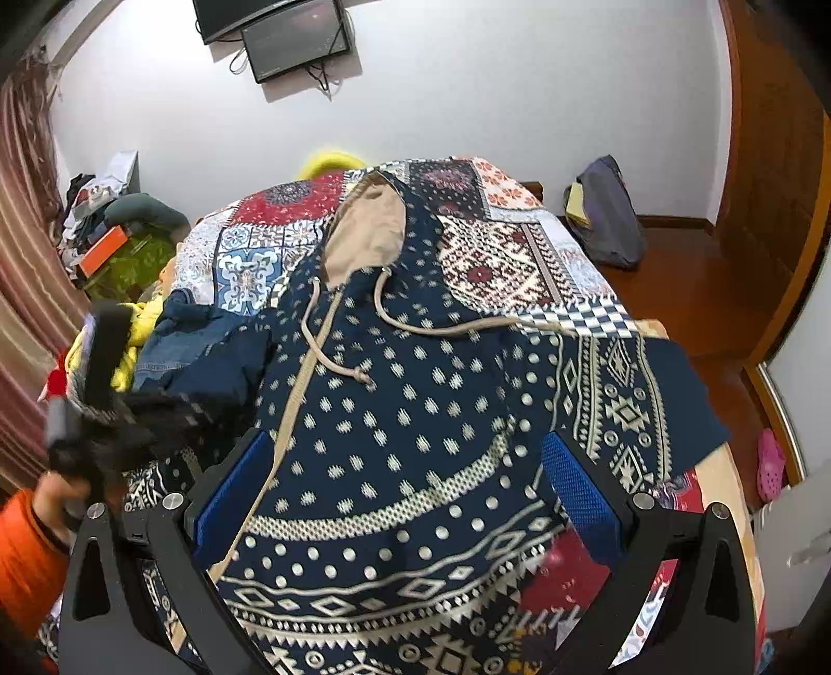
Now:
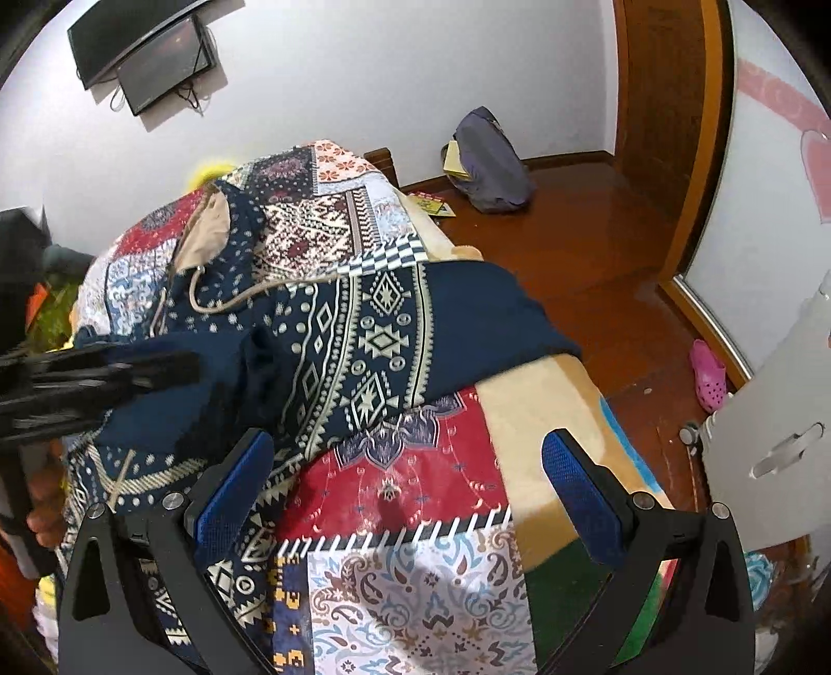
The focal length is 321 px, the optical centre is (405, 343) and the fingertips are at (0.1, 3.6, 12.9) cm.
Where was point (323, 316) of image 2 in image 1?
[569, 374]
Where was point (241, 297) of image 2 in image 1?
[467, 326]
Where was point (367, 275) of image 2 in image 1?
[601, 337]
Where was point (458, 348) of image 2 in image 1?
[683, 431]
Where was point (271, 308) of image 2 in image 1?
[503, 349]
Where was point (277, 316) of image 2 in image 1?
[516, 360]
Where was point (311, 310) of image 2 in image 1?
[559, 364]
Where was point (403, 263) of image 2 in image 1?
[618, 329]
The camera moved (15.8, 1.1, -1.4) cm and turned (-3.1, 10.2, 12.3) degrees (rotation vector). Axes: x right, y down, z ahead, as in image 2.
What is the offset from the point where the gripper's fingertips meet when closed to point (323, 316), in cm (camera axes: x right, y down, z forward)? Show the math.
Same point in image 1: (569, 374)
Lens distortion: too large to triangulate
Depth by eye ≈ 26.3 cm
Right of the camera = (x − centre x) × depth ÷ focal length = (323 − 405) × 26.3 ÷ 321 = -6.7 cm
Down from the camera = (y − centre y) × depth ÷ focal length = (316 − 343) × 26.3 ÷ 321 = -2.2 cm
Offset = (right, down, depth) − fingertips = (-6.7, -2.2, 26.3) − (0.1, 3.6, 12.9) = (-6.8, -5.8, 13.4) cm
If I closed now, would that point be between the fingertips? no
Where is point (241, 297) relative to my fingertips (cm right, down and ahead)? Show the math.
Same point in image 1: (467, 326)
Lens distortion: too large to triangulate
Depth by eye ≈ 27.7 cm
Right of the camera ≈ -15.7 cm
Down from the camera ≈ -4.4 cm
Offset = (right, down, depth) − fingertips = (-15.7, -4.4, 27.7) − (0.1, 3.6, 12.9) = (-15.8, -8.0, 14.8) cm
If I closed now, would that point be between the fingertips? no
